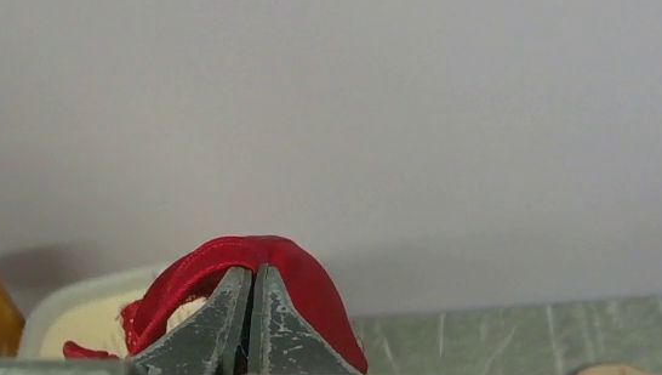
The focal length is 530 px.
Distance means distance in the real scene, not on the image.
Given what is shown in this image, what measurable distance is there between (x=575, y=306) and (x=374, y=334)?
0.28 meters

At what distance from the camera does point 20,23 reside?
365 millimetres

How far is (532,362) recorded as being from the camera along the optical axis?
671mm

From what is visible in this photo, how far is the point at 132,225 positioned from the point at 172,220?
4.1cm

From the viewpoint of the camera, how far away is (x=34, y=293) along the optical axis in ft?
1.87

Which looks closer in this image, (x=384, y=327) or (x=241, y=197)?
(x=241, y=197)

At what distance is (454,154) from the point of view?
0.52m

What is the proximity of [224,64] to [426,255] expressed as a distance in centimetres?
33.6

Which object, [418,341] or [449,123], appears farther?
[418,341]

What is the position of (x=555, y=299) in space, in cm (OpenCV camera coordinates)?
(30.3, 15.2, 73.4)

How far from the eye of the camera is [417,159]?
0.52 metres

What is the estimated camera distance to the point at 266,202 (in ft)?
1.73

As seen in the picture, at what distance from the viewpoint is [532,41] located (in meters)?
0.45

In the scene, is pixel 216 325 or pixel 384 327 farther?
pixel 384 327

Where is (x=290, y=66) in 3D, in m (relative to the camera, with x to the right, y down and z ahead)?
(-0.034, -0.098, 0.428)

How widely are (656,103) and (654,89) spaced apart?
0.065 feet

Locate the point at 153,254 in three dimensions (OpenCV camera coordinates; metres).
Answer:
(-0.194, 0.073, 0.552)

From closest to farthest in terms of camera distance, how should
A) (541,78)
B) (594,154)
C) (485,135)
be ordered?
(541,78) < (485,135) < (594,154)

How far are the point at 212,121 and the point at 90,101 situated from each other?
102 mm

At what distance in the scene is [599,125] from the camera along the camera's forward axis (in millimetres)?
528

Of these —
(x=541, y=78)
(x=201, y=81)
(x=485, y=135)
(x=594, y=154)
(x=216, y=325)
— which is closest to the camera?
(x=216, y=325)

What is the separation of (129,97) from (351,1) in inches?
7.58

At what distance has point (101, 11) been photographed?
37.1 centimetres
